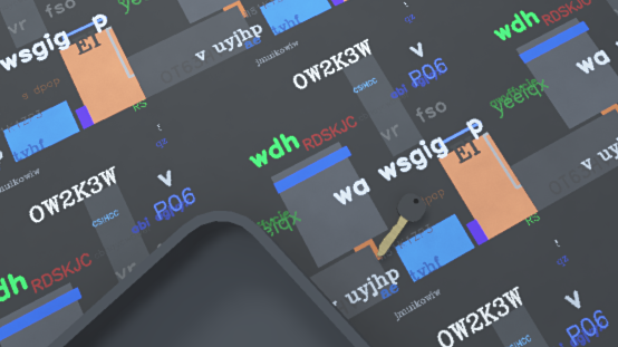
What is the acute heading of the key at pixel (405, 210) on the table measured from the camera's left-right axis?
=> 53 deg
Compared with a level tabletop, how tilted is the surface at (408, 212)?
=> 1 deg
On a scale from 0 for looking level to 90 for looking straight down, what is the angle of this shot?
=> 78 deg
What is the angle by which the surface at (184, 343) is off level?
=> 0 deg
